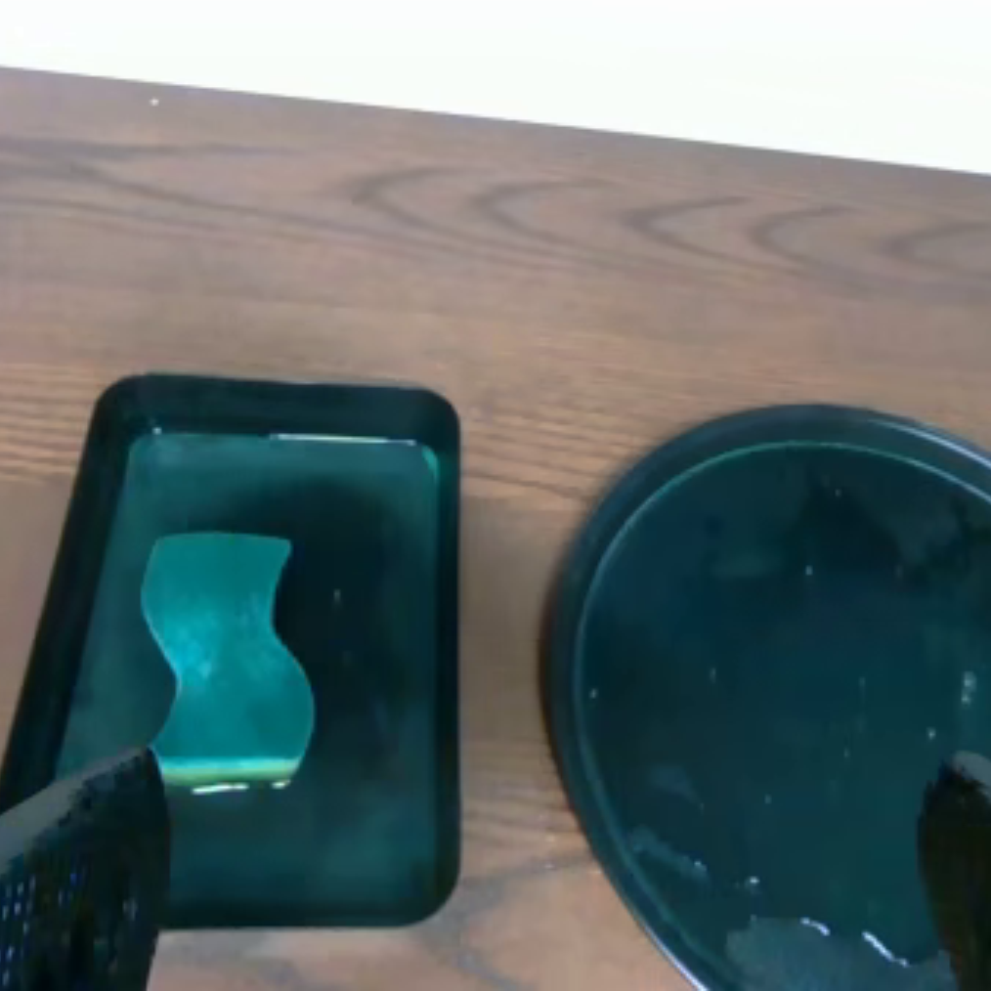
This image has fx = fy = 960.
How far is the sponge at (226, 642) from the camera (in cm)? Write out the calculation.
Actual size ≈ 12.0 cm
Endpoints: (215, 534), (242, 787)
Size in the image = sqrt((242 - 215)^2 + (787 - 534)^2) = 254 px
Depth = focal length * actual size / size in the image = 960 * 12.0 / 254 = 45.4 cm
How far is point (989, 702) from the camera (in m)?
0.51
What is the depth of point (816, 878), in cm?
44.1
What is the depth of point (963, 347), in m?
0.67
